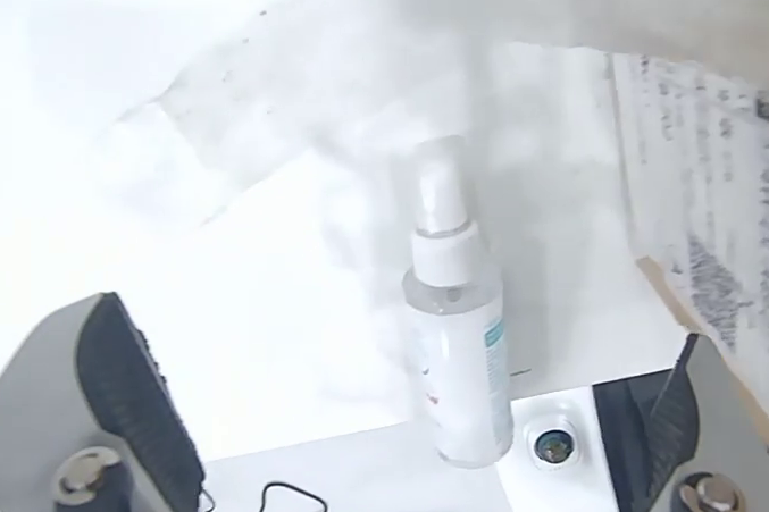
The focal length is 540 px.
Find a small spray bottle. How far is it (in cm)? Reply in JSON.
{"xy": [457, 345], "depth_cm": 21.0}
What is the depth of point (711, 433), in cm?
9.6
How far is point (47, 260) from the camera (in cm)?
22.7
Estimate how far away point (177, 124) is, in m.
0.197
